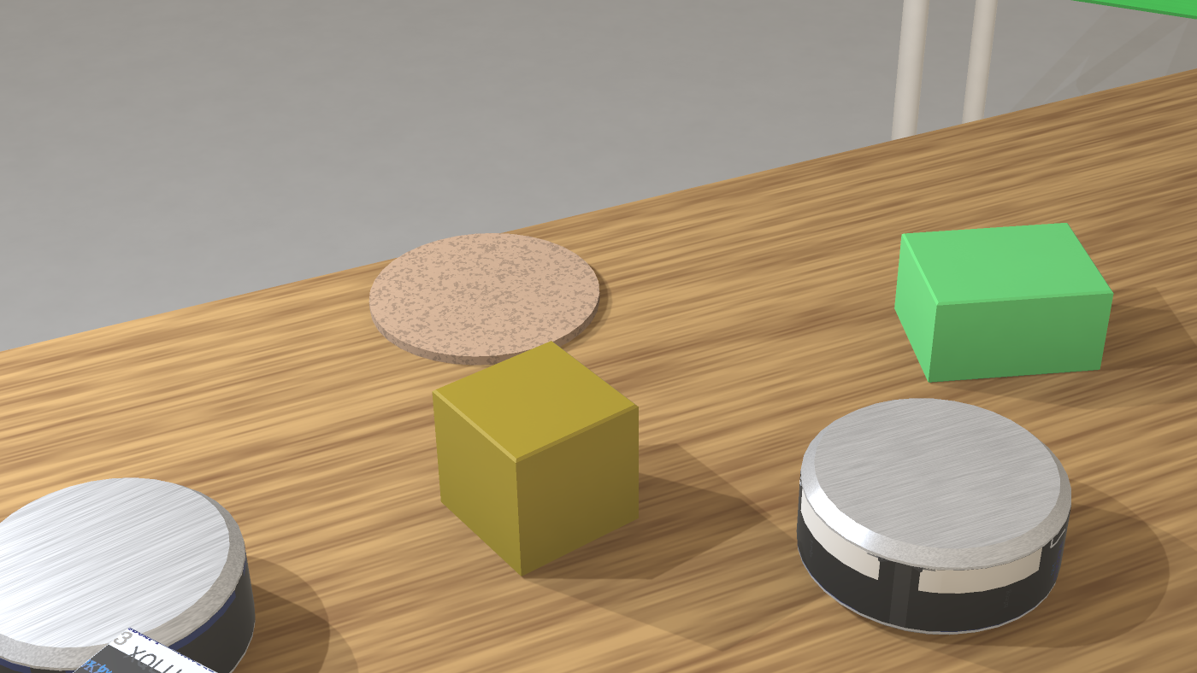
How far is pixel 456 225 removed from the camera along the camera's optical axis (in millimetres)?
2327

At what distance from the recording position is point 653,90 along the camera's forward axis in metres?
2.653

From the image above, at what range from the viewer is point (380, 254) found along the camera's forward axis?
2266 mm

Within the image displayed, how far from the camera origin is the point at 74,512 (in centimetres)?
54.7

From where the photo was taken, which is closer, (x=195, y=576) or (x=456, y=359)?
(x=195, y=576)

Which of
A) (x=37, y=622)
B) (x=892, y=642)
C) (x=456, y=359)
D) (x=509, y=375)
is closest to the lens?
(x=37, y=622)

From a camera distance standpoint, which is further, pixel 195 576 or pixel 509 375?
pixel 509 375

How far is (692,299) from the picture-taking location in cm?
70.9

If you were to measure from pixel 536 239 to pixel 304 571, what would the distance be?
0.707 ft

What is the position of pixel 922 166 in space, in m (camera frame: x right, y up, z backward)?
(0.147, 0.077, -0.799)

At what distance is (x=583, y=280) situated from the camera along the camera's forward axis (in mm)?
714

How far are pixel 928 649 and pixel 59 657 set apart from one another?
0.844ft

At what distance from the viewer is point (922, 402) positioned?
0.589m

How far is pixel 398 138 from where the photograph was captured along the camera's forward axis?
253.4 centimetres

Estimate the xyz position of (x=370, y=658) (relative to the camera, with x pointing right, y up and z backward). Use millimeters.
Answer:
(-70, -99, -542)

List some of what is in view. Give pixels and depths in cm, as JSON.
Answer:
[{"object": "box", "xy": [1001, 302], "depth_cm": 64.1}, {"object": "coaster", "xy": [483, 298], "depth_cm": 70.4}]

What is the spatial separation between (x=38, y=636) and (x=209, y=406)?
16.3 cm

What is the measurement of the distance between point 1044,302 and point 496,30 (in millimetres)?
2277
